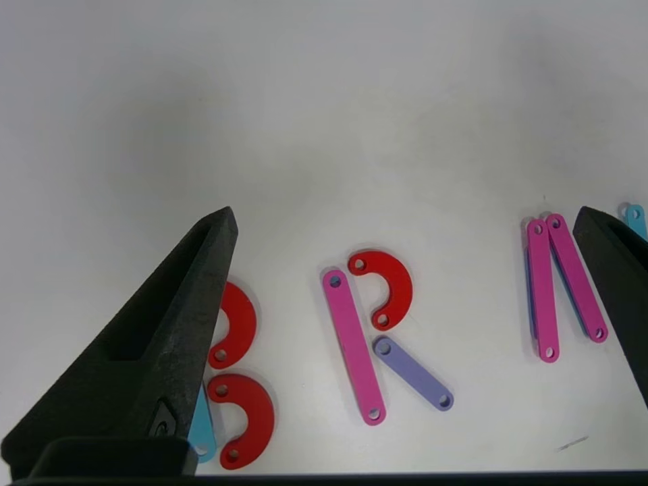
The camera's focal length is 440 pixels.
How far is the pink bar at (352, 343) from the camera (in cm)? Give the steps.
True size ~ 13.4 cm
Opposite edges: (331, 269), (376, 424)
Size in pixels = sqrt((376 - 331)**2 + (424 - 269)**2) = 161 px
Depth = focal length * true size / size in pixels = 440 * 13.4 / 161 = 36.6 cm
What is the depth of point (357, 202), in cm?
37.2
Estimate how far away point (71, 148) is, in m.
0.326
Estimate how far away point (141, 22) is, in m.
0.344
